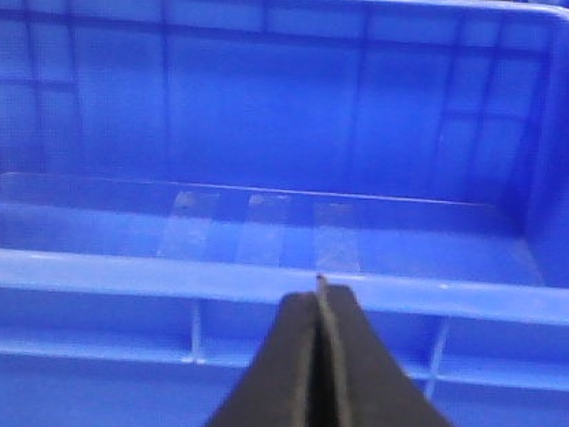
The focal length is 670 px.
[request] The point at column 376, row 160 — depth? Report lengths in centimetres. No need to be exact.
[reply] 48
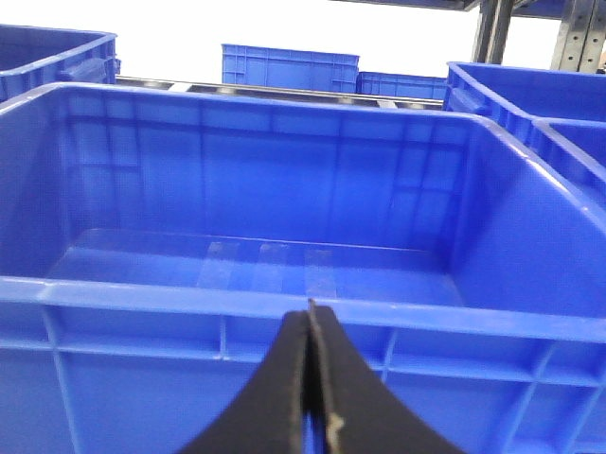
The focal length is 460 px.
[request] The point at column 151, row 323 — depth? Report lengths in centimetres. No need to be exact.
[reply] 19
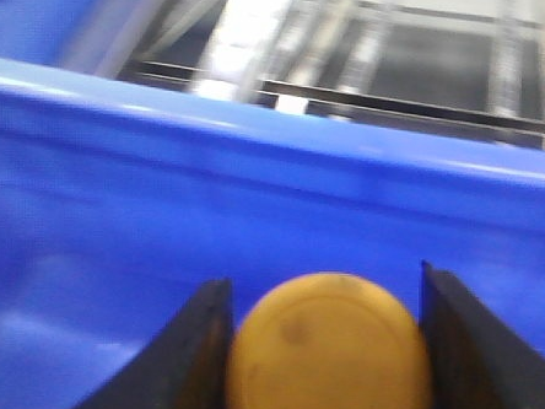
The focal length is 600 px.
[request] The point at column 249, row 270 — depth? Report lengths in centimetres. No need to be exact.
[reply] 31
